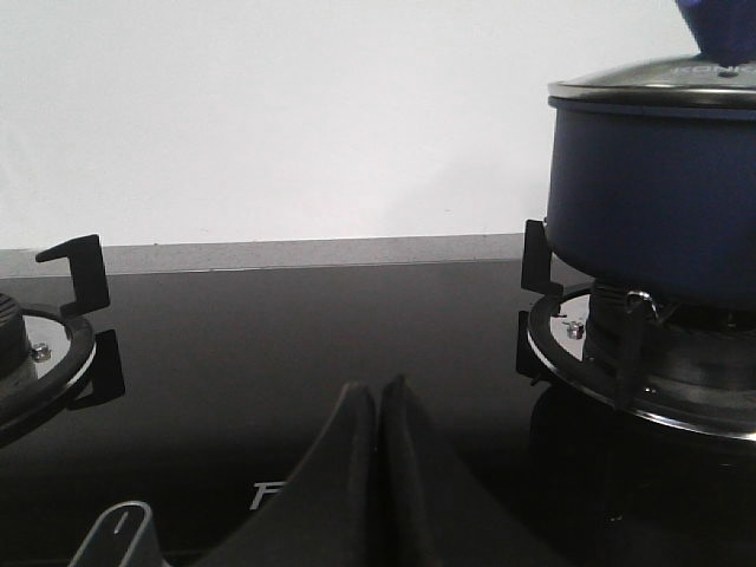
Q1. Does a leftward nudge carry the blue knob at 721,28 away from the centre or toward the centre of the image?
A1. toward the centre

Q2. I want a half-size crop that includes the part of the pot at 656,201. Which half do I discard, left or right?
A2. left

